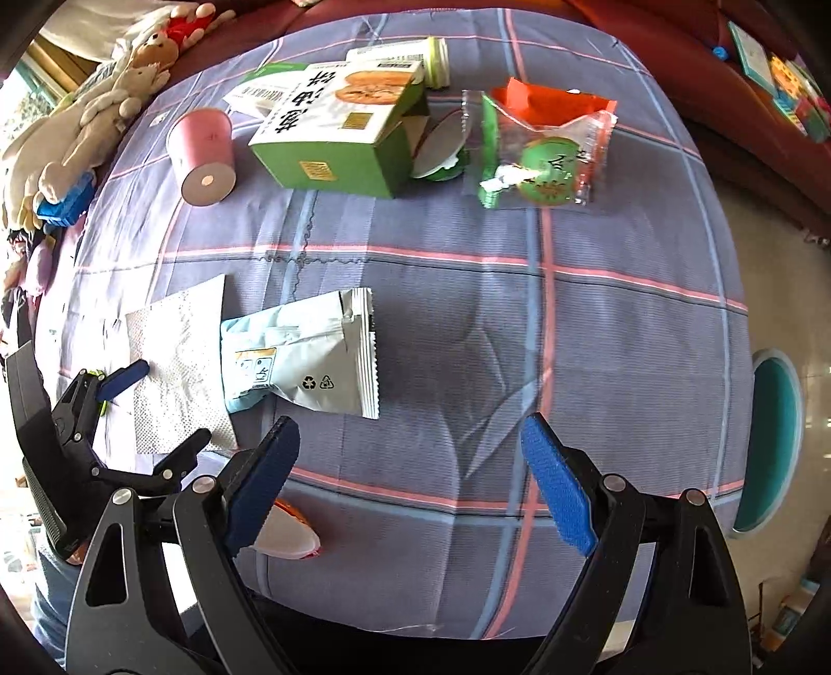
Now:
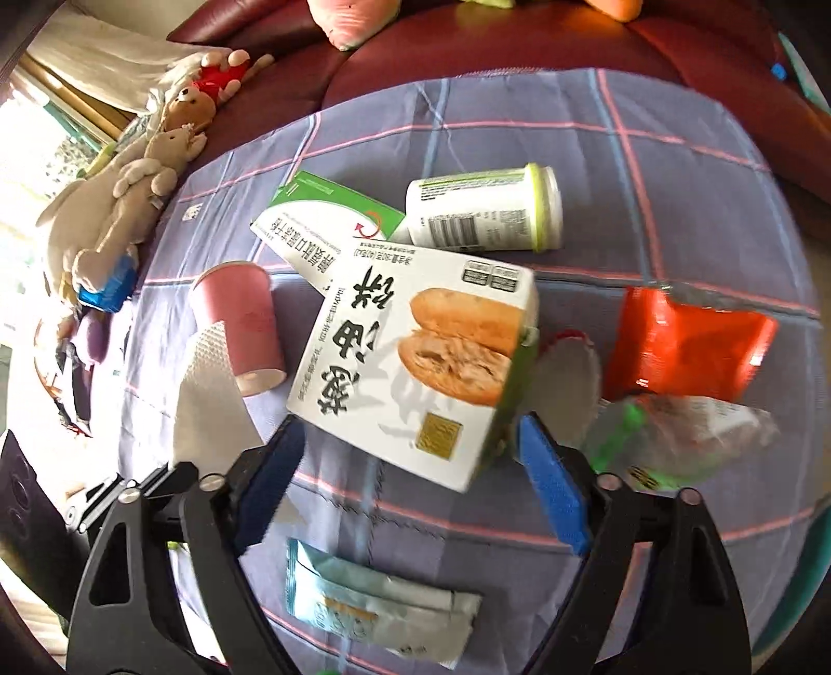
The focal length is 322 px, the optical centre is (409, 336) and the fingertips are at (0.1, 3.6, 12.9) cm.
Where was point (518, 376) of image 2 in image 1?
[408, 96]
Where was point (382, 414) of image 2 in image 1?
[320, 120]
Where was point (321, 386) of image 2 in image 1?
[279, 122]
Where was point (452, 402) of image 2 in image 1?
[367, 106]
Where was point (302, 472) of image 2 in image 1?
[240, 245]
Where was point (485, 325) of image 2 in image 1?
[389, 78]
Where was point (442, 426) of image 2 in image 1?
[360, 116]
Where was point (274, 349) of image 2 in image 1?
[230, 159]
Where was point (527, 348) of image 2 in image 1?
[414, 85]
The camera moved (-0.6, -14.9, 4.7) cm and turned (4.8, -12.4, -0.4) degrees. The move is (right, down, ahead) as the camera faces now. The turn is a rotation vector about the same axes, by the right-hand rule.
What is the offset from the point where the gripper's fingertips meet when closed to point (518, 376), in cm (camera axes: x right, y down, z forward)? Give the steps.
Same point in image 1: (408, 96)
Lens distortion: too large to triangulate
Estimated depth ≈ 12.6 cm
Right of the camera = (x - centre x) * depth / focal length = (518 - 409) * 12.6 / 322 = 4.3 cm
Down from the camera = (y - centre y) * depth / focal length = (376 - 336) * 12.6 / 322 = 1.6 cm
From the fingertips = (right, down, depth) - fingertips = (4.3, 1.6, 12.6) - (0.1, 3.6, 12.9) = (4.2, -2.0, -0.3) cm
Between the fingers? no
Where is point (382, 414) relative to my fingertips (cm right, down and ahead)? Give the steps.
Same point in image 1: (320, 120)
Lens distortion: too large to triangulate
Estimated depth ≈ 12.8 cm
Right of the camera = (x - centre x) * depth / focal length = (382 - 409) * 12.8 / 322 = -1.1 cm
Down from the camera = (y - centre y) * depth / focal length = (414 - 336) * 12.8 / 322 = 3.1 cm
From the fingertips = (right, down, depth) - fingertips = (-1.1, 3.1, 12.8) - (0.1, 3.6, 12.9) = (-1.2, -0.5, -0.1) cm
Between the fingers? yes
